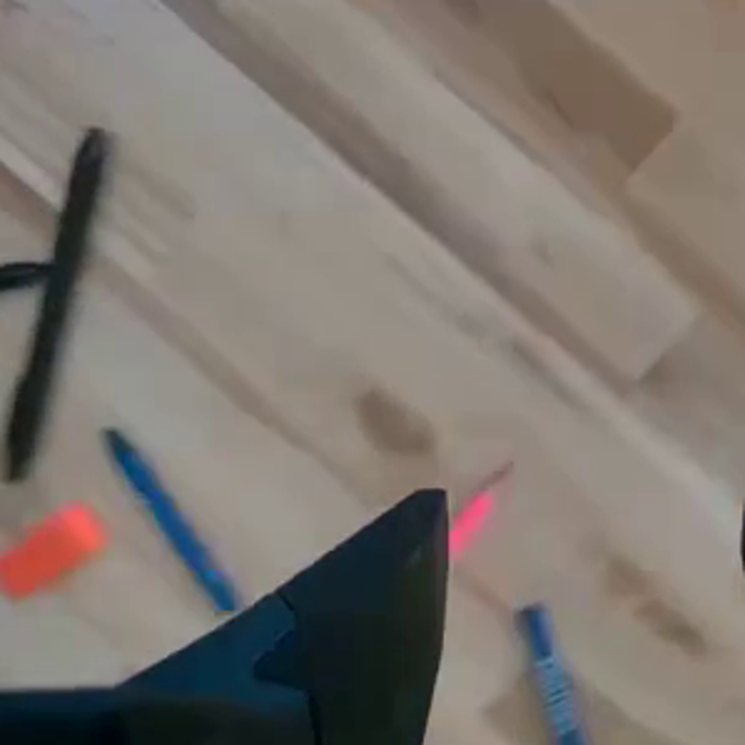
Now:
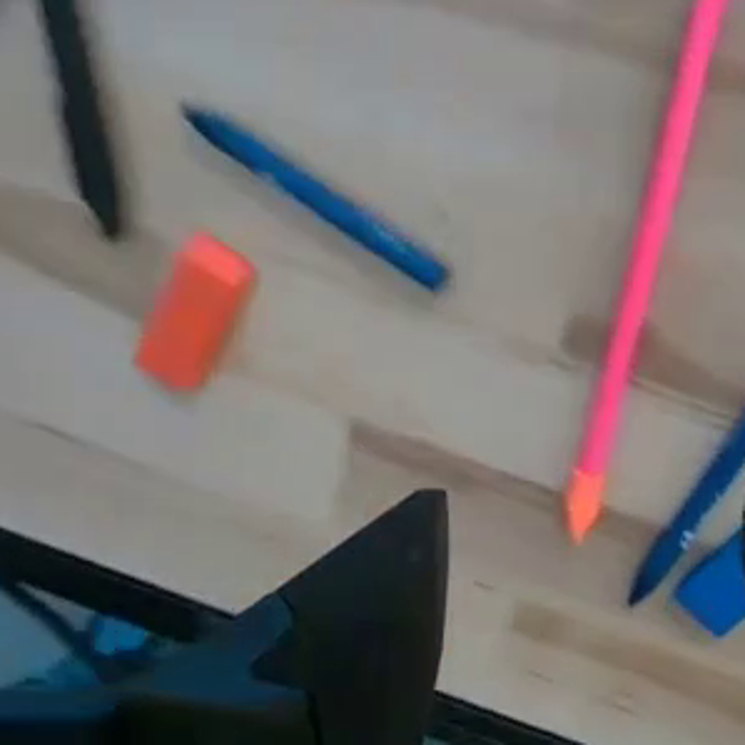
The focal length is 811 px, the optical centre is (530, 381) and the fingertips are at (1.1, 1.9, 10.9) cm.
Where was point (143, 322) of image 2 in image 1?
[8, 538]
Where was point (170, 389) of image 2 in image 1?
[4, 591]
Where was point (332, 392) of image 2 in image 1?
[126, 641]
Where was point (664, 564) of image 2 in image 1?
out of view
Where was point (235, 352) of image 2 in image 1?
[65, 588]
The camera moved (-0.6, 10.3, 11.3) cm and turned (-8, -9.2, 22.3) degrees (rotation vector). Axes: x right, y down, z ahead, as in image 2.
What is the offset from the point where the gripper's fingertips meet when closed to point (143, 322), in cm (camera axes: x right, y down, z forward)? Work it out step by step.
Match in image 1: (8, 538)
Lens distortion: small
Corrected for the turn = (8, 538) rotated by (8, 9.2, -22.3) degrees = (251, 560)
Parallax in y = 560 - 322 = 238 px
Pixels from centre = 560 - 381 = 179 px
Depth = (focal length * move down - pixels from centre * move ahead) / parallax = (811 * 10.3 - 179 * 11.3) / 238 = (8353.3 - 2022.7) / 238 = 6330.6 / 238 = 26.6 cm
Right of the camera = (x - centre x) * depth / focal length = (143 - 530) * 26.6 / 811 = -12.7 cm
Down from the camera = (y - centre y) * depth / focal length = (322 - 381) * 26.6 / 811 = -1.9 cm
Offset = (right, down, depth) - fingertips = (-12.7, -1.9, 26.6) - (1.1, 1.9, 10.9) = (-13.8, -3.8, 15.7) cm
If I closed now, would that point be between the fingertips? no
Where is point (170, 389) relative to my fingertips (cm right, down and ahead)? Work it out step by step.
Match in image 1: (4, 591)
Lens distortion: small
Corrected for the turn = (4, 591) rotated by (8, 9.2, -22.3) degrees = (268, 604)
Parallax in y = 604 - 389 = 215 px
Pixels from centre = 604 - 381 = 223 px
Depth = (focal length * move down - pixels from centre * move ahead) / parallax = (811 * 10.3 - 223 * 11.3) / 215 = (8353.3 - 2519.9) / 215 = 5833.4 / 215 = 27.1 cm
Right of the camera = (x - centre x) * depth / focal length = (170 - 530) * 27.1 / 811 = -12.0 cm
Down from the camera = (y - centre y) * depth / focal length = (389 - 381) * 27.1 / 811 = 0.3 cm
Offset = (right, down, depth) - fingertips = (-12.0, 0.3, 27.1) - (1.1, 1.9, 10.9) = (-13.1, -1.6, 16.2) cm
If I closed now, would that point be between the fingertips? no
